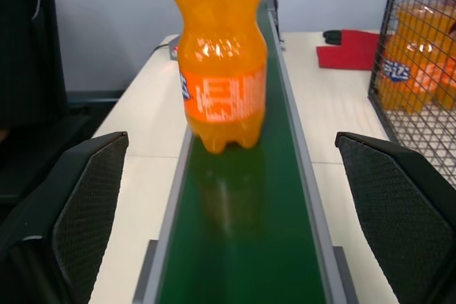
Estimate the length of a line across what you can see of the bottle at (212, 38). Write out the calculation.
Physical span ≈ 5.6 cm
Edge pixels: (180, 40), (262, 36)
Apparent span = √((262 − 180)² + (40 − 36)²) = 82 px
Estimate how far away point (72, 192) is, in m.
0.063
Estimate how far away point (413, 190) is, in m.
0.066
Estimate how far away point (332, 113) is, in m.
0.393
